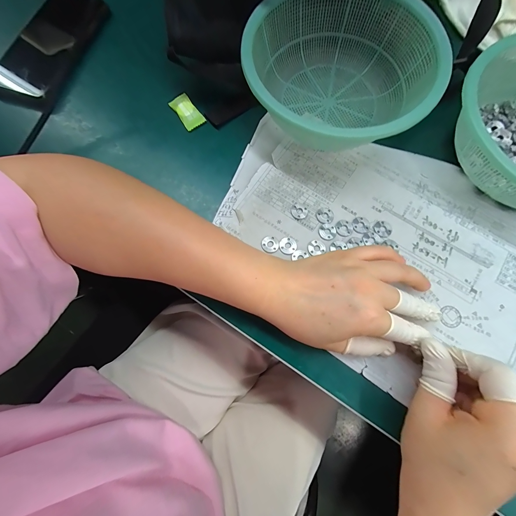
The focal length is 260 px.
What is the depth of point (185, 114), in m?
0.29
